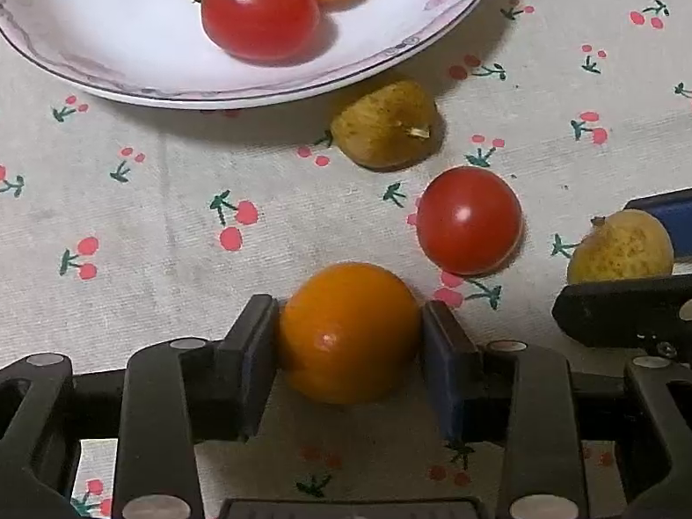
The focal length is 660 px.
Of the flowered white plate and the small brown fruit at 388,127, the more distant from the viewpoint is the flowered white plate.
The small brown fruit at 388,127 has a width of 31 millimeters.
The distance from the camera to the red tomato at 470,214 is 169 millimeters.
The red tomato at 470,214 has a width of 29 millimeters.
